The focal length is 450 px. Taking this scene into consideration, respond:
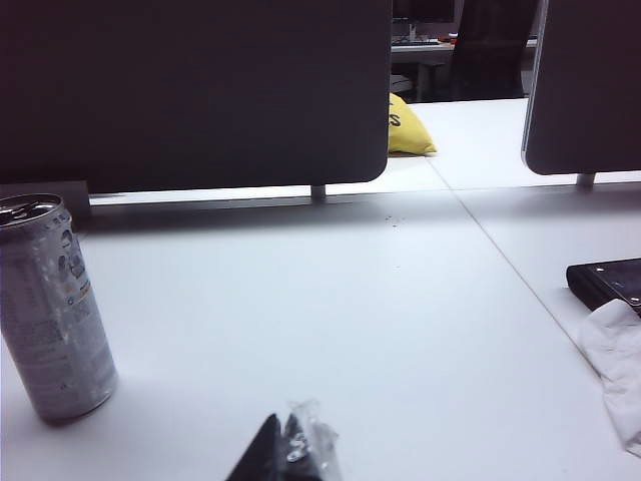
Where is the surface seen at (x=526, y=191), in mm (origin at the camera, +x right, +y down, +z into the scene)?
(297, -70, 678)

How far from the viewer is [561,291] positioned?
442mm

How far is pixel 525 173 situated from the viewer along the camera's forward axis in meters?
0.748

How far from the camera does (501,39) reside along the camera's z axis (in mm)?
2276

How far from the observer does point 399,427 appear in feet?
0.999

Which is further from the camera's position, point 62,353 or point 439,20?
point 439,20

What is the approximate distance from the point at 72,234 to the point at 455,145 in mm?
782

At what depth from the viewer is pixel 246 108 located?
595 mm

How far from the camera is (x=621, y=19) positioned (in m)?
0.549

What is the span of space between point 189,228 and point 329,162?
0.209 meters

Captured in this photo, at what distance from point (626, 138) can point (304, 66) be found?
1.450ft

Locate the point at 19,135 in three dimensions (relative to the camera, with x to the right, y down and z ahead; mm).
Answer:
(-406, -137, 605)

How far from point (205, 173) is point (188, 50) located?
15.9cm

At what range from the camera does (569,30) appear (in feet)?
1.830

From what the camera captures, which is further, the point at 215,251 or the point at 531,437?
the point at 215,251

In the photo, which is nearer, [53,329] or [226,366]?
[53,329]

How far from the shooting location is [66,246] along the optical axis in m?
0.276

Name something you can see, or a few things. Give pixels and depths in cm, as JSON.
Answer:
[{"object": "yellow bag", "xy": [406, 127], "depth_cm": 81.7}, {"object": "can", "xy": [50, 306], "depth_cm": 27.6}]
